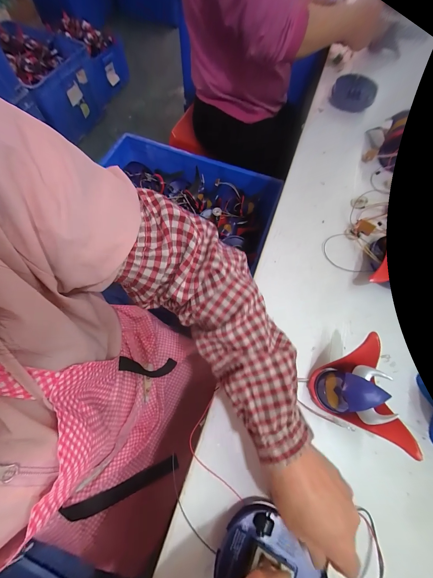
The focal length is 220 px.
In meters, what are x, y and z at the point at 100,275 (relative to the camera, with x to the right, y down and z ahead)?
(-0.092, -0.011, 0.177)

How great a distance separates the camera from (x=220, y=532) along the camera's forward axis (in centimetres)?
25.4

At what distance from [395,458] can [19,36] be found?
2.16 metres

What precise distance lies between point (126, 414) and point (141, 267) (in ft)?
0.95

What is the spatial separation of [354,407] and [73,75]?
1.84 m

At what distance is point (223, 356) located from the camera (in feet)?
0.73

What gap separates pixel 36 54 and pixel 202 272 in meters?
1.80

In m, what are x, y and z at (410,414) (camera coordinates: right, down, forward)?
(0.269, 0.173, 0.310)

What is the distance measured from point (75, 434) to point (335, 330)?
354 millimetres

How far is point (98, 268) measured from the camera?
171mm

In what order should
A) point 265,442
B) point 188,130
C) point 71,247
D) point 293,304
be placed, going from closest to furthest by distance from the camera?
point 71,247 < point 265,442 < point 293,304 < point 188,130

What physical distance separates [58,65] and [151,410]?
5.668 feet

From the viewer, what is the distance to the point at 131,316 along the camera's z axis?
48.7cm

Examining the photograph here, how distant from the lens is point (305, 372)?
0.32 meters

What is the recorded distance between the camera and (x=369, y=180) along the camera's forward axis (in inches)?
19.06

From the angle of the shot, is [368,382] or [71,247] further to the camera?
[368,382]

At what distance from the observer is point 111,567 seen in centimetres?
38.2

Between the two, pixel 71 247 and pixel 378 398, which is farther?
pixel 378 398

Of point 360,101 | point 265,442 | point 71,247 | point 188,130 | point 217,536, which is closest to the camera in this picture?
point 71,247

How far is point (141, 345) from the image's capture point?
0.45 m

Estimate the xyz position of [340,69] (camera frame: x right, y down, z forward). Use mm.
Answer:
(353, -628, 641)

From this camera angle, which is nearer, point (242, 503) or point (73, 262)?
point (73, 262)

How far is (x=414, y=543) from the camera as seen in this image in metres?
0.26
